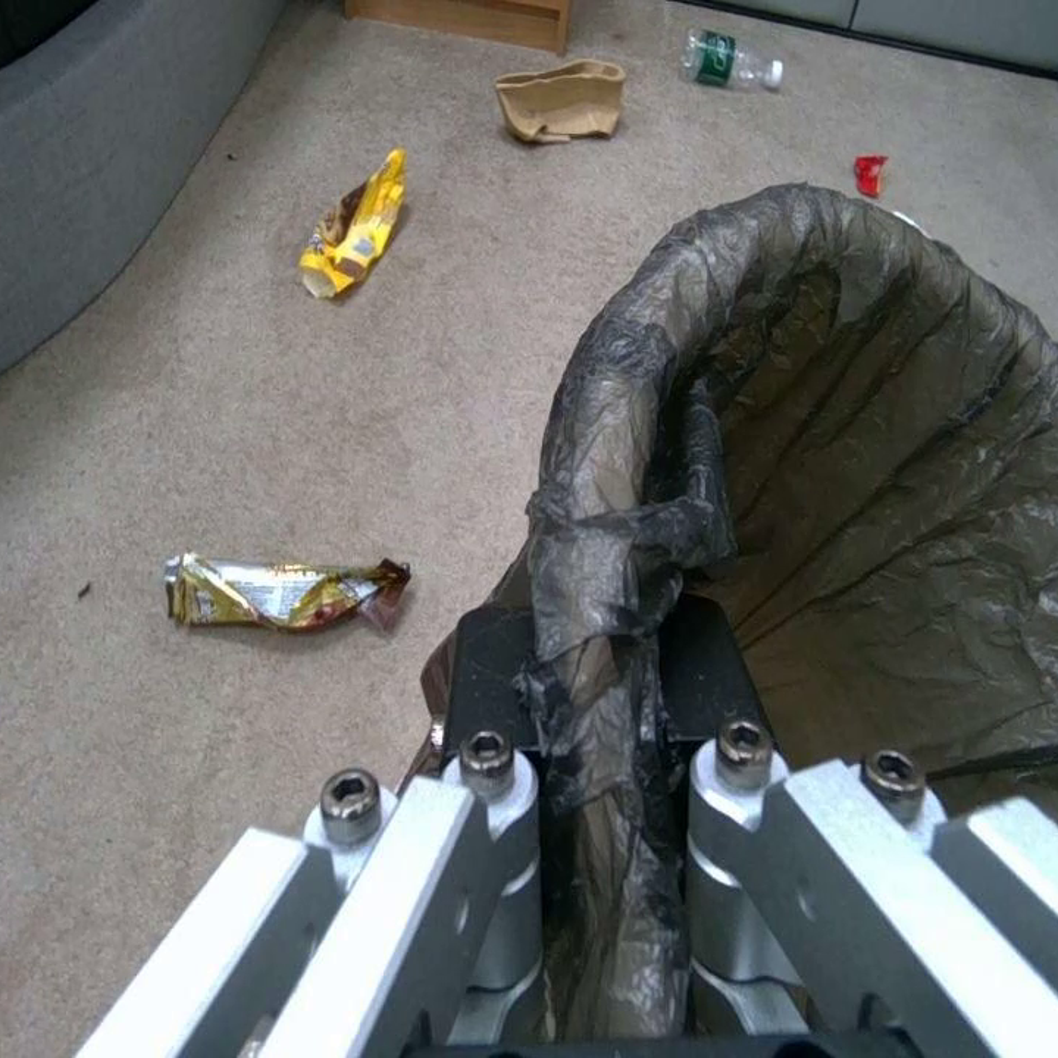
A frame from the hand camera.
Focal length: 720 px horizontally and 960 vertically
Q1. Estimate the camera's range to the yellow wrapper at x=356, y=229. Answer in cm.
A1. 83.4 centimetres

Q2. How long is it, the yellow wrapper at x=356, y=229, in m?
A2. 0.162 metres

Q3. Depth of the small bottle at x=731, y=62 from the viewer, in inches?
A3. 46.3 inches

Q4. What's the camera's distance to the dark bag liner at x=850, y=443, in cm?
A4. 20.2 centimetres

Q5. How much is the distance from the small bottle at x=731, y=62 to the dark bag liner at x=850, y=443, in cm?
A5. 115.5 centimetres

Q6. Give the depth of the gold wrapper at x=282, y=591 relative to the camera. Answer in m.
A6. 0.563 metres

